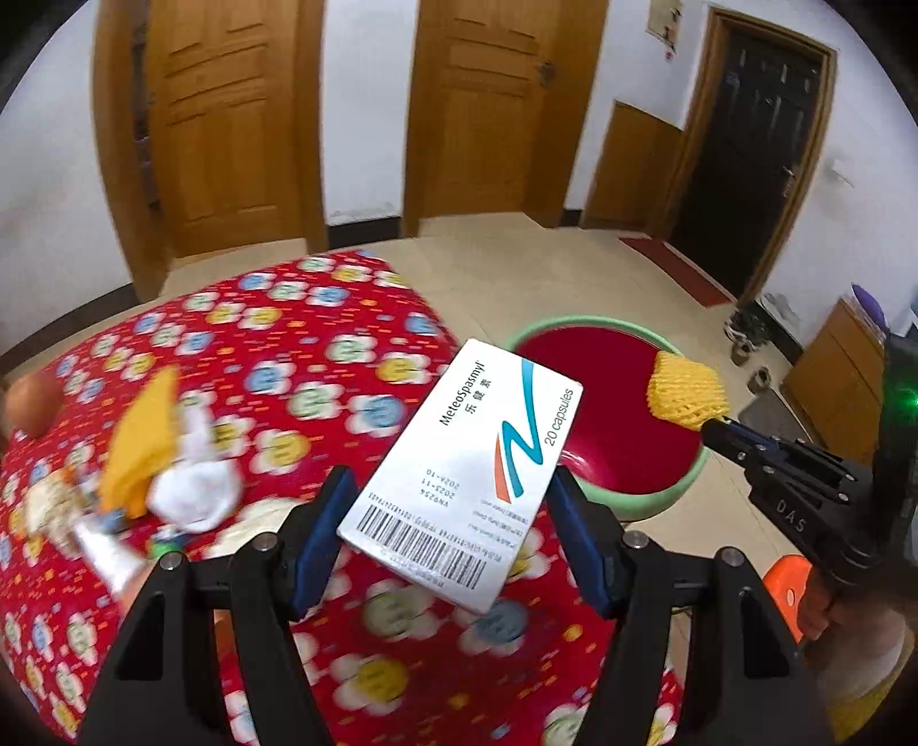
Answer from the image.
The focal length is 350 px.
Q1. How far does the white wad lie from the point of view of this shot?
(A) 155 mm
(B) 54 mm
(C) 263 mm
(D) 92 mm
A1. A

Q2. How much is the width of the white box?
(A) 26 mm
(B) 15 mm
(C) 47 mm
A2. C

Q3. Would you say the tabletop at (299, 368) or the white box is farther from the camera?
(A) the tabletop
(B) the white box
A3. A

